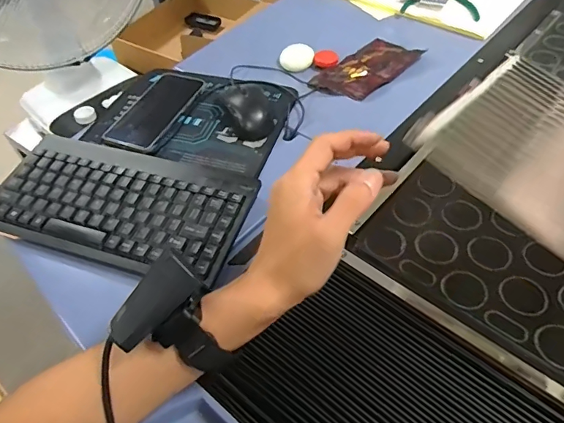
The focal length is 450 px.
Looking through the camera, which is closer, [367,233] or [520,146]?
[520,146]

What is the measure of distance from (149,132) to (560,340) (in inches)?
19.88

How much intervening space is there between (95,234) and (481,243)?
40.0 cm

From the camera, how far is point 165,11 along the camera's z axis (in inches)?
53.81

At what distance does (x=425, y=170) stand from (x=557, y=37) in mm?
392

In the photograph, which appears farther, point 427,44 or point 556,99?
point 427,44

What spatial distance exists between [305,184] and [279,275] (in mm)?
67

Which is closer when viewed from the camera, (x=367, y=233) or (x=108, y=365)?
(x=108, y=365)

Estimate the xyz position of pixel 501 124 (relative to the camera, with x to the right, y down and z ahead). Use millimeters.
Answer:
(196, -78, 407)

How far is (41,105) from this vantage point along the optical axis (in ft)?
3.607

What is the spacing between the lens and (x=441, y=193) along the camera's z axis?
20.50 inches

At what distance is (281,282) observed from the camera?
12.47 inches

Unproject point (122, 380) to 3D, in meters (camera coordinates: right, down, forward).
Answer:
(-0.115, 0.122, 0.320)

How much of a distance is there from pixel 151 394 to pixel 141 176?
0.837 ft

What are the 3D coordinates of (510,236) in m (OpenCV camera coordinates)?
(0.238, 0.026, 0.474)

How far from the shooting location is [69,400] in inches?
12.31

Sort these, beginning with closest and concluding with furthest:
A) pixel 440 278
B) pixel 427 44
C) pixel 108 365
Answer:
1. pixel 108 365
2. pixel 440 278
3. pixel 427 44

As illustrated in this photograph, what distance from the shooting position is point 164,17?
4.481 ft

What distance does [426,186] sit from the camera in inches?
20.74

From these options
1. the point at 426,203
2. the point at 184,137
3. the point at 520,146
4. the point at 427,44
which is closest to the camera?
the point at 520,146

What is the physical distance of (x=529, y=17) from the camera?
2.545 ft

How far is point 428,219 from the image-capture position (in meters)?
0.493

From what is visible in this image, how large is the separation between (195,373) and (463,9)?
28.76 inches
